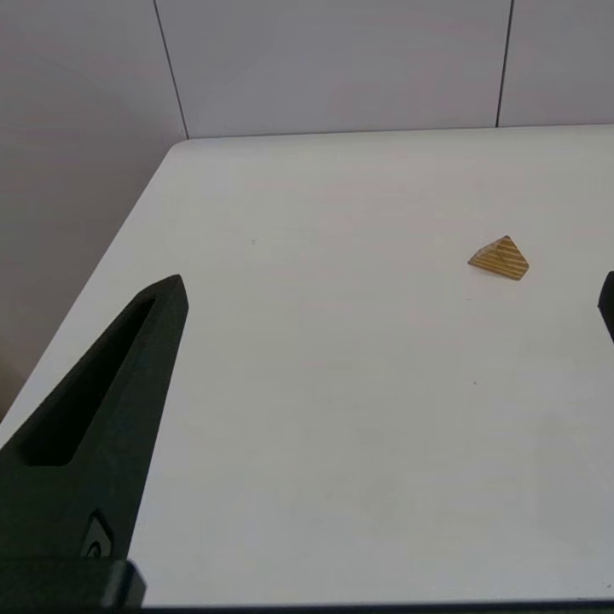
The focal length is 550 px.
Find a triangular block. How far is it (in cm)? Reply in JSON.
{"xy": [499, 257], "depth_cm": 47.7}
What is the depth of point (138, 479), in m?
0.088
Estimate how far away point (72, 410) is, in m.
0.082
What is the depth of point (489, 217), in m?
0.545
